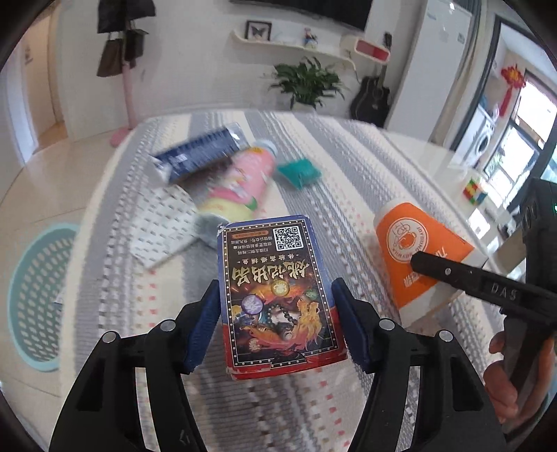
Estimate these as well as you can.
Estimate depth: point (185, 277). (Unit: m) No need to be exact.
0.18 meters.
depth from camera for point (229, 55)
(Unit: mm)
1102 millimeters.
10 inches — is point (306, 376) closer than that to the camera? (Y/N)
Y.
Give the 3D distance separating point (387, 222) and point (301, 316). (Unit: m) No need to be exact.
0.14 meters.
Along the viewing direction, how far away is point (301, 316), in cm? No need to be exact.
10 centimeters.
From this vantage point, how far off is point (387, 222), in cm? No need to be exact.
19 centimeters.
